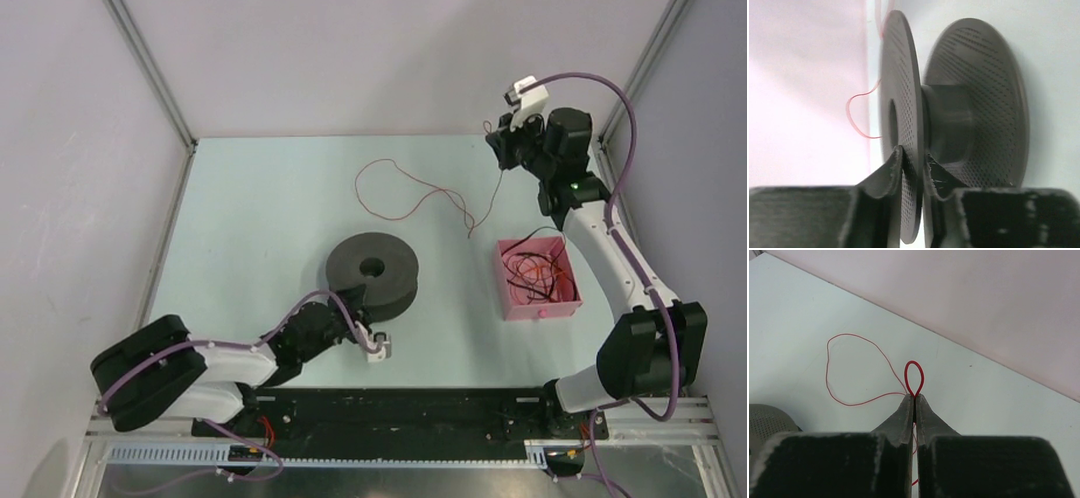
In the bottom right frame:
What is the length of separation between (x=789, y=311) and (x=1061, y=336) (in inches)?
26.85

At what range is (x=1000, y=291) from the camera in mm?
393

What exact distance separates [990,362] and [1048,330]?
0.157 m

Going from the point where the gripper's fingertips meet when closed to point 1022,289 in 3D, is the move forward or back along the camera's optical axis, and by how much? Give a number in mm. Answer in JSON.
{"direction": "forward", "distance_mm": 222}

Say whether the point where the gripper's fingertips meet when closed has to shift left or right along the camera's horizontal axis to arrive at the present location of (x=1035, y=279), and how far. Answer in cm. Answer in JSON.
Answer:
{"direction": "right", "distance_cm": 20.8}

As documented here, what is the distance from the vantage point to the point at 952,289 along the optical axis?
44.4cm

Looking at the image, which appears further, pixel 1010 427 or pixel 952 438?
pixel 1010 427

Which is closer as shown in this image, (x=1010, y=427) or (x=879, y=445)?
(x=879, y=445)

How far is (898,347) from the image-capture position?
53.6 cm

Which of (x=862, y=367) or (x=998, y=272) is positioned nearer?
(x=998, y=272)

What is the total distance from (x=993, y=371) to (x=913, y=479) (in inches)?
18.46

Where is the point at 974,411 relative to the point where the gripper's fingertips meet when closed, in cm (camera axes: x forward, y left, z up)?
(31.8, -13.4, -6.5)

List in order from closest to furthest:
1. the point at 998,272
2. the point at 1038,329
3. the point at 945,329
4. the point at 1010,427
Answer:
1. the point at 998,272
2. the point at 1038,329
3. the point at 1010,427
4. the point at 945,329

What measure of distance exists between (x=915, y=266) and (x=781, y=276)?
0.469 m

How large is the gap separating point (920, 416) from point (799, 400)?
1.451ft

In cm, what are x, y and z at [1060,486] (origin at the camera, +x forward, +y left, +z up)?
(2.9, -2.1, -1.6)

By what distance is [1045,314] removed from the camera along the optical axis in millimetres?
386

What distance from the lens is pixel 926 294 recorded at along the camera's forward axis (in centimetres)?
48.8

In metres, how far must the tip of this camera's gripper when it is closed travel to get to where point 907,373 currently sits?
0.353

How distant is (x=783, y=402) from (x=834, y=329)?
22.6 cm

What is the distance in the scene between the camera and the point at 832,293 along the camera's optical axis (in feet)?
2.000

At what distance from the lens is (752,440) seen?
34.4 cm

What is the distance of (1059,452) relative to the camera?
437mm

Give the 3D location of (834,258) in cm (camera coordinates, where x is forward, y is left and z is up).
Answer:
(54.7, 22.6, 32.0)

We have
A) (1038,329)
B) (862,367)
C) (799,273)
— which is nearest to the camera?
(1038,329)

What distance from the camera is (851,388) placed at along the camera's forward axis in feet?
1.547

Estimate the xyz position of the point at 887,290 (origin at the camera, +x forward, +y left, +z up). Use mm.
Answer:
(542, 78, 229)
